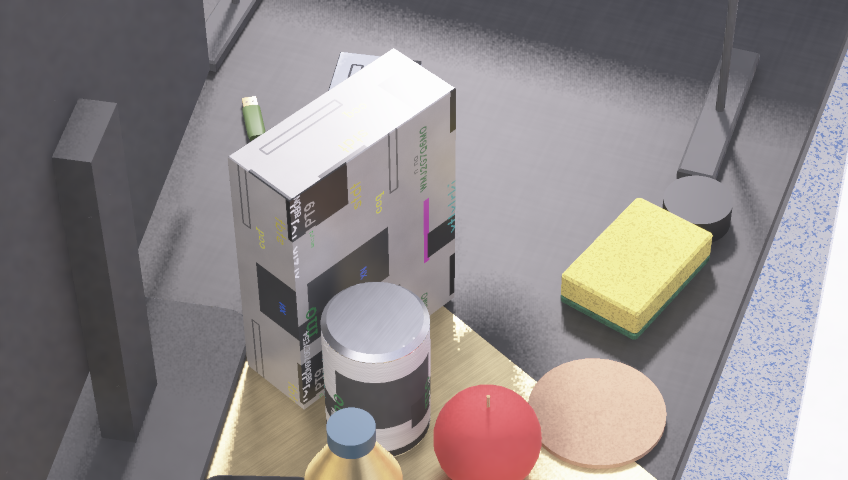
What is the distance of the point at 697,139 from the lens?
67.70 inches

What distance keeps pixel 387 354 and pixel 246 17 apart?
50.2 cm

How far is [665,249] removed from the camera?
161.0 centimetres

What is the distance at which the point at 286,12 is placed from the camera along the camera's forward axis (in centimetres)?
185.2

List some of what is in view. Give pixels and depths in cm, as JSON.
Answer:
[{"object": "USB stick", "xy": [252, 117], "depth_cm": 174.6}, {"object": "box", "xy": [343, 211], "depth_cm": 144.1}]

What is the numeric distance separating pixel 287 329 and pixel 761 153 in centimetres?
45.5

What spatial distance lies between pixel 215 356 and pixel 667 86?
0.47 metres

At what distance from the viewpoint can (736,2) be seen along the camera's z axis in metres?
1.66

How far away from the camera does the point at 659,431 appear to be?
59.72 inches

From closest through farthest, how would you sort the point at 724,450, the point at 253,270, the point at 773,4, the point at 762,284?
1. the point at 253,270
2. the point at 773,4
3. the point at 762,284
4. the point at 724,450

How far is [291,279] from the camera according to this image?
56.85 inches

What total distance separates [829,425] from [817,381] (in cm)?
7.0

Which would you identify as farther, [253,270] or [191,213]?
[191,213]

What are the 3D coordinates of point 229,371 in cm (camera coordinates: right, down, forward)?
(-14.0, 9.5, 155.0)

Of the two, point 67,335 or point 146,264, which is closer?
point 67,335

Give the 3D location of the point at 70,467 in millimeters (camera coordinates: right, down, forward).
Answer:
(-245, 157, 1490)

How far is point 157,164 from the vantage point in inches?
61.60

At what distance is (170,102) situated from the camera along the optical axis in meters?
1.58
